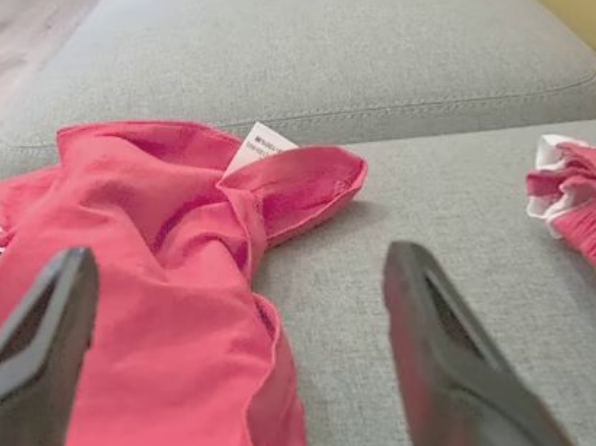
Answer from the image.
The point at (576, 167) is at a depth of 28 cm.
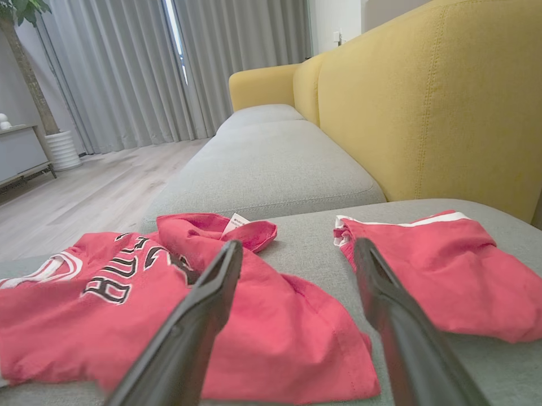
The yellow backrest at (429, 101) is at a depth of 49 cm.
